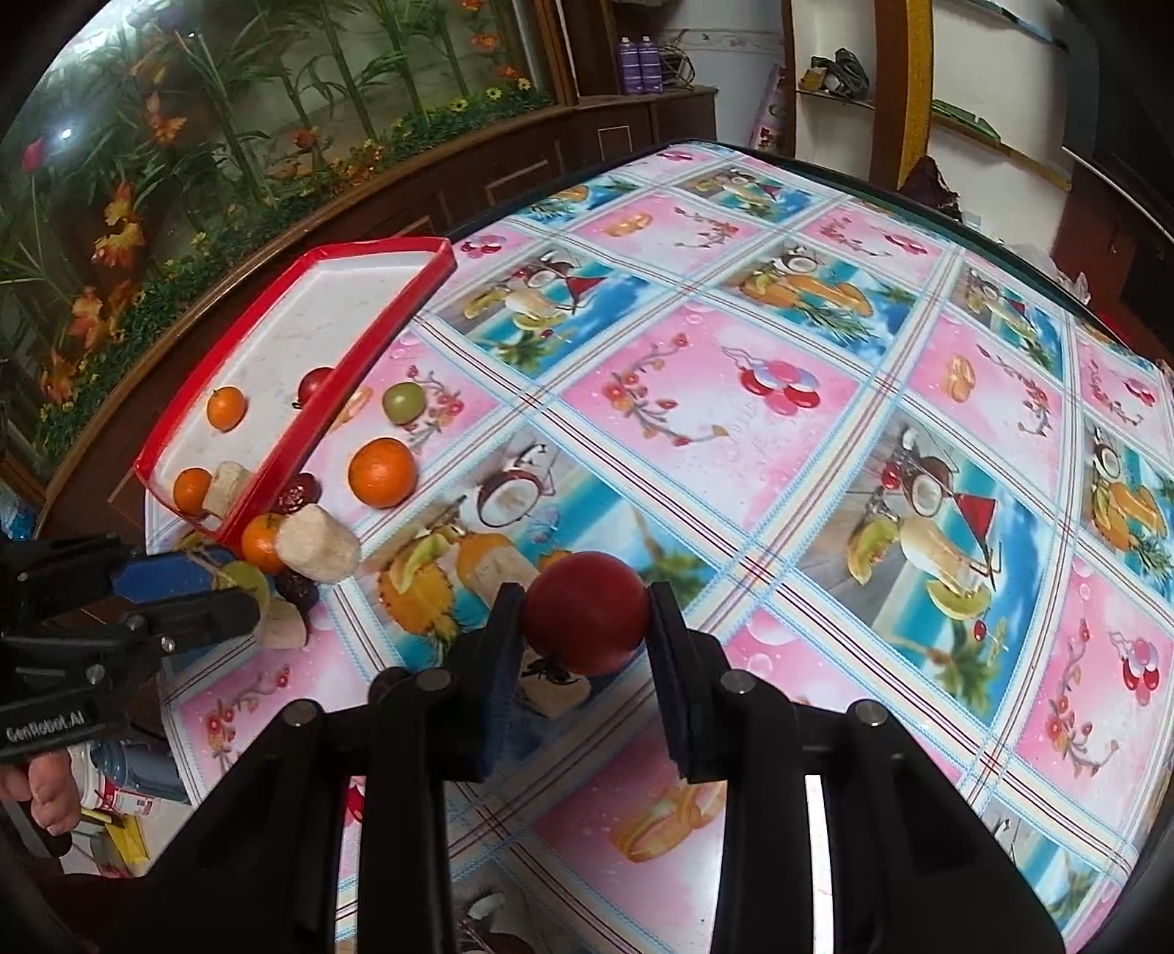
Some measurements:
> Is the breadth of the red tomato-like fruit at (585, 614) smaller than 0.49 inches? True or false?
false
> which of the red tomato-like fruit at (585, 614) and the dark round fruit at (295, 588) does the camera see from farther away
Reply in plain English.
The dark round fruit is farther.
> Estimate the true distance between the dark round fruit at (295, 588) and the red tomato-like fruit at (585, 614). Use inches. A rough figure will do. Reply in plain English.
Estimated: 6 inches.
